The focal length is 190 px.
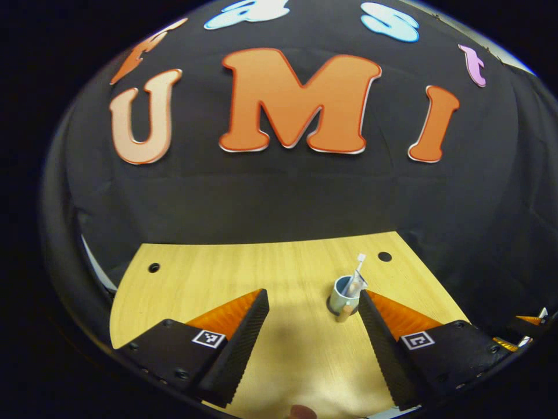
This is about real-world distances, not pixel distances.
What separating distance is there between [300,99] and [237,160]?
17.3cm

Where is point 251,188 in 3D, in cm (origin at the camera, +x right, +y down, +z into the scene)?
(-6.0, -5.1, 39.9)

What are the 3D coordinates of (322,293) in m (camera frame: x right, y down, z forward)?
(0.114, 0.272, 0.477)

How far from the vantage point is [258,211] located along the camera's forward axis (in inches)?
17.53

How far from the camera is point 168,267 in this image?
0.561 meters

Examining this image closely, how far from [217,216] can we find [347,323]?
451 mm

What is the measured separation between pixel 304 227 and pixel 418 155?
0.366 m

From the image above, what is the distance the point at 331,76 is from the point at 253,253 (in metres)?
0.587

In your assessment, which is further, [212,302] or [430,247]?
[430,247]

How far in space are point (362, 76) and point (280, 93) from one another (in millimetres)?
154

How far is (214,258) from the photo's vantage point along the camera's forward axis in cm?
59.4

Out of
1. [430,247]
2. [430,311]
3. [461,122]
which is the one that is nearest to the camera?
[461,122]

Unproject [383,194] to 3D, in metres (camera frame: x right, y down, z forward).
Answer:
(0.266, -0.047, 0.430)

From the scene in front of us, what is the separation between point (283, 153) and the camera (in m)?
0.348

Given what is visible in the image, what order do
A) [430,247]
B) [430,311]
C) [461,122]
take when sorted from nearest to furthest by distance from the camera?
[461,122], [430,311], [430,247]

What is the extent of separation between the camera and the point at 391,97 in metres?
0.255

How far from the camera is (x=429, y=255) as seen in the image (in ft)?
2.249

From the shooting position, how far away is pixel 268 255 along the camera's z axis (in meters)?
0.604

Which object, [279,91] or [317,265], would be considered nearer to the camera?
[279,91]

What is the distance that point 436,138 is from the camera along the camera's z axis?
1.000 feet

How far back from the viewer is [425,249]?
25.63 inches

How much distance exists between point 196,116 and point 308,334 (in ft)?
1.904

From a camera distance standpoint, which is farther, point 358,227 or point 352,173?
point 358,227
